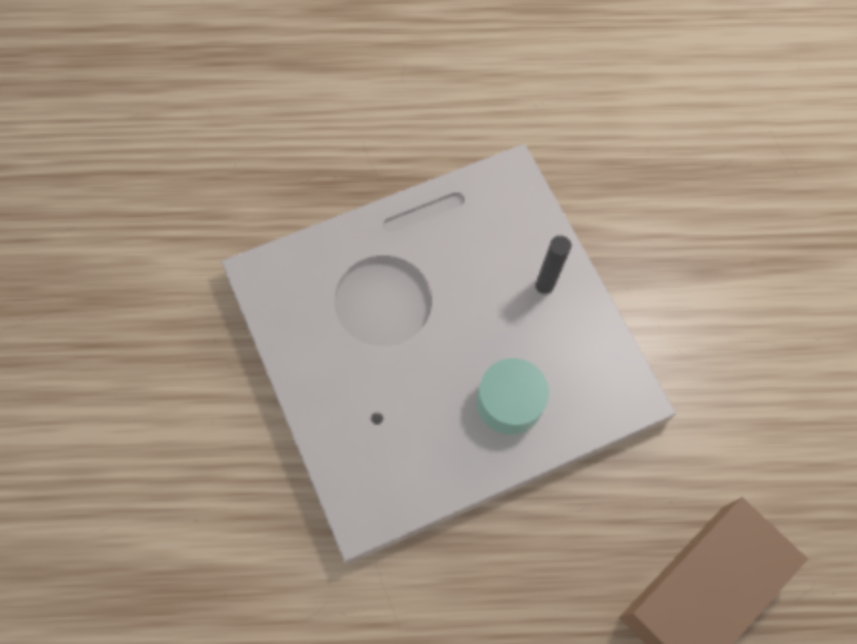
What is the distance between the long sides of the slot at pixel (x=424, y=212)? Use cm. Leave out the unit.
0.8
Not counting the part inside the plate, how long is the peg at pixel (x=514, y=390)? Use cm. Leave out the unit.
1.8
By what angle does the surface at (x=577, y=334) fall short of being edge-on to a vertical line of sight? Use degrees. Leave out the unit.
90
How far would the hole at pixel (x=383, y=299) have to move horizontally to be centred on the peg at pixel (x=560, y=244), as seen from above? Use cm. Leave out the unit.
7.9
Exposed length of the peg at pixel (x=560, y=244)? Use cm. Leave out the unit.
4.6
